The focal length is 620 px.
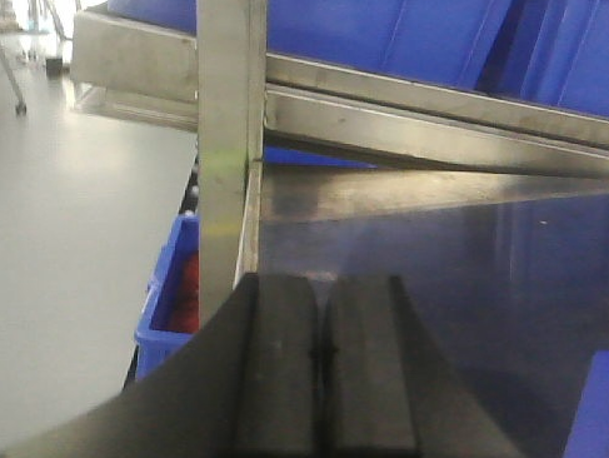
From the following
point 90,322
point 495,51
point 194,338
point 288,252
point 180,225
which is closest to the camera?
point 194,338

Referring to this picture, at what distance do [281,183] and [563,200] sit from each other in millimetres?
260

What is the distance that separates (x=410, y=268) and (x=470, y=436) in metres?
0.368

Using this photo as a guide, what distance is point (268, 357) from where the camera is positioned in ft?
0.297

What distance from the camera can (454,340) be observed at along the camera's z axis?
1.204ft

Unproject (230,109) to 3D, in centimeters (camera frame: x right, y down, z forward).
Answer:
(-6.8, -11.0, 56.3)

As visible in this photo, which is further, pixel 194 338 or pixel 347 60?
pixel 347 60

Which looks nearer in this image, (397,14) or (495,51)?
(397,14)

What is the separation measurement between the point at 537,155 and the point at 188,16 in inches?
15.02

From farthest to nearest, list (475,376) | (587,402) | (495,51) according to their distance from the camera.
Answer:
(495,51) → (475,376) → (587,402)

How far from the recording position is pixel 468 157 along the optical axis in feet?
2.063

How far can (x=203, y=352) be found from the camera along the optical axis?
90 mm

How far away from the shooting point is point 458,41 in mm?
686

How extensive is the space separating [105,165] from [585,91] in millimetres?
1774

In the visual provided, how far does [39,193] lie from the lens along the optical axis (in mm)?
1898

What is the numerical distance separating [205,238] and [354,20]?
0.284 m

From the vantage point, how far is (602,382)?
25.1cm

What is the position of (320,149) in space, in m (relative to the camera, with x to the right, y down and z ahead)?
(0.016, -0.079, 0.613)

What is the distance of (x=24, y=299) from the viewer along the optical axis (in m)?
1.423

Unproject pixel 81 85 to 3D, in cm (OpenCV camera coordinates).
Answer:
(-23.7, -15.2, 65.0)

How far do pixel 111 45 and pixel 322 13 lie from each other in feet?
0.734

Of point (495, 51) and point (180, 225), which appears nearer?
point (495, 51)

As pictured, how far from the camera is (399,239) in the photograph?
477 millimetres
